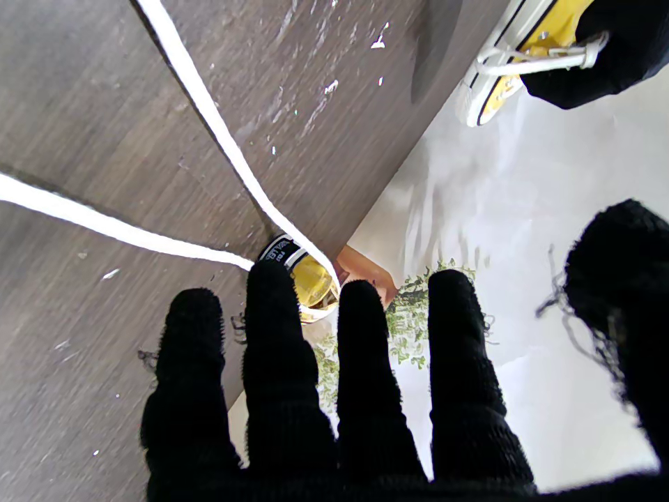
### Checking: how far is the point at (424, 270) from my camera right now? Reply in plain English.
The depth is 58.9 cm.

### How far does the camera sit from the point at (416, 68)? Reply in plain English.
Close to 41.0 cm.

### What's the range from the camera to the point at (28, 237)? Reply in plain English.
It's roughly 15.3 cm from the lens.

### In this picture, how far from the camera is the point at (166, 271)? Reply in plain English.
Around 24.9 cm.

